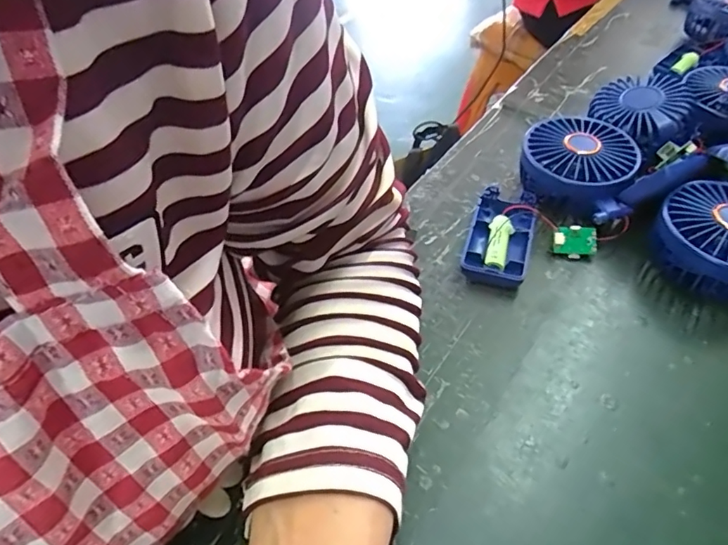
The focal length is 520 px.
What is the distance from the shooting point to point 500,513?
265mm

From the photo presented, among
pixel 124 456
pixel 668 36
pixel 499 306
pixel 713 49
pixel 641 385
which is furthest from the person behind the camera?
pixel 668 36

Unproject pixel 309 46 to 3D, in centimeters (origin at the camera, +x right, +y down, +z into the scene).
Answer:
(-1.8, -7.9, 18.1)

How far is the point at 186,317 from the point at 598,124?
37.8cm

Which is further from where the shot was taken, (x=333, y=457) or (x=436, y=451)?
(x=436, y=451)

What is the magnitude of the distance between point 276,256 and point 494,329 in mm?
155

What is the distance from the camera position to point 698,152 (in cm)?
37.3

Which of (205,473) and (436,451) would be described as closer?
(205,473)

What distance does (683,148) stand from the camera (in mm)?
370

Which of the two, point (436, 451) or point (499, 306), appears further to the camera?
point (499, 306)

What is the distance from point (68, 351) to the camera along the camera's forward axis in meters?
0.146

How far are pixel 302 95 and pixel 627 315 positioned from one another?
26.6cm

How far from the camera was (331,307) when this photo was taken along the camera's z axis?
10.33 inches

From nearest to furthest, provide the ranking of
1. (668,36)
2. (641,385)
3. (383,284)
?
(383,284)
(641,385)
(668,36)

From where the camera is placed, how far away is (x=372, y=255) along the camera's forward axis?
272 mm

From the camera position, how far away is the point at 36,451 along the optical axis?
15.0cm

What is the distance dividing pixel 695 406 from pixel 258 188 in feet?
0.889

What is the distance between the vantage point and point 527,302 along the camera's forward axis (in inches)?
13.77

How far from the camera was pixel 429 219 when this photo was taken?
0.409m

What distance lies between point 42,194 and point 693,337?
1.166 feet

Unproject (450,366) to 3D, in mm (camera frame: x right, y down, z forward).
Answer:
(54, 57, 322)

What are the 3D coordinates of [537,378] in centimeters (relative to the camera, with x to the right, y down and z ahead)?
(10.6, 6.4, 31.3)

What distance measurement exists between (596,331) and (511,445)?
10.0 centimetres
